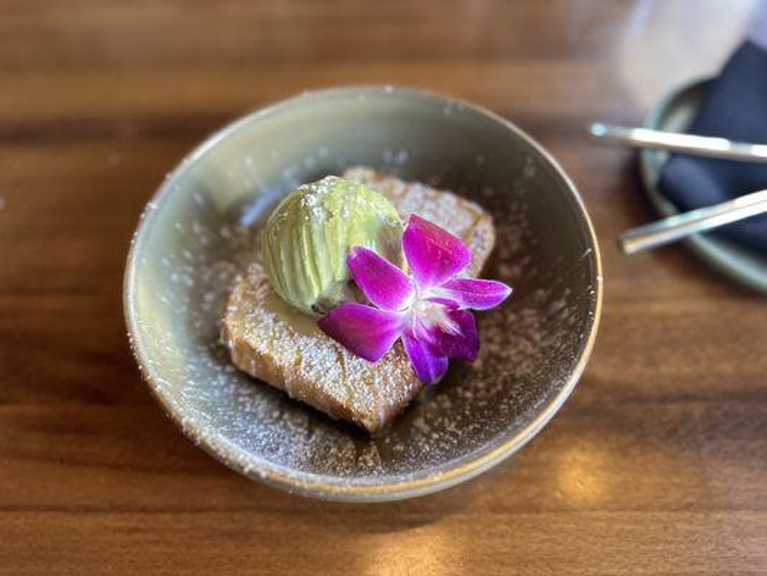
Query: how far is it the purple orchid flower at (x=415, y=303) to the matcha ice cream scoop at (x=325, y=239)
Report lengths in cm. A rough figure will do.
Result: 4
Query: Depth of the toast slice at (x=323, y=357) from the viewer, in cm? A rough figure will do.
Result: 37
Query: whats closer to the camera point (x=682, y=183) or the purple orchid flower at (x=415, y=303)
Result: purple orchid flower at (x=415, y=303)
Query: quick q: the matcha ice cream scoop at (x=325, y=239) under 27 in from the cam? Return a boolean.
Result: true
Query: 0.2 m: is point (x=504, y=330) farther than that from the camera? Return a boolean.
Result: true
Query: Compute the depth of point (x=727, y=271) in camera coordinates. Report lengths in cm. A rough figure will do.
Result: 42
